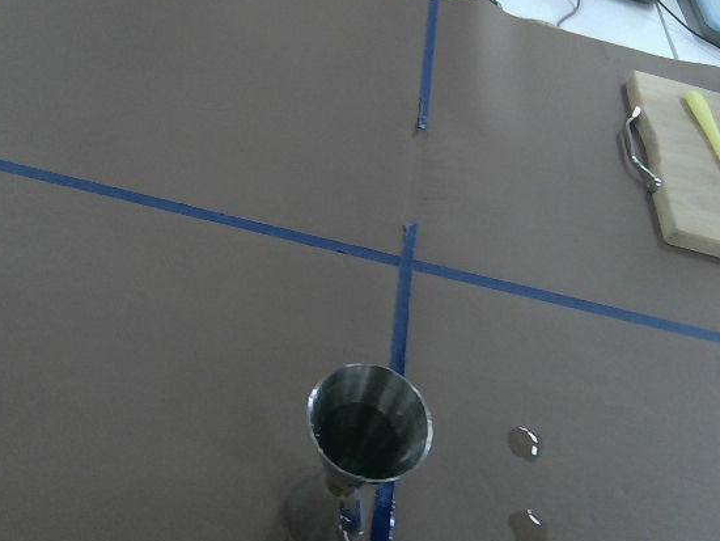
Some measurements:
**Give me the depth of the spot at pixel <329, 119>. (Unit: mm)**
524 mm

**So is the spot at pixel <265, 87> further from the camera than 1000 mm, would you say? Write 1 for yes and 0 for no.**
0

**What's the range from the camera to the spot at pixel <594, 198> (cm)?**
52.9 cm

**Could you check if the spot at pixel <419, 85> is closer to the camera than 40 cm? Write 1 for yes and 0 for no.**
0

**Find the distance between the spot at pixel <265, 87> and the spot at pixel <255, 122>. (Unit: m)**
0.050 m

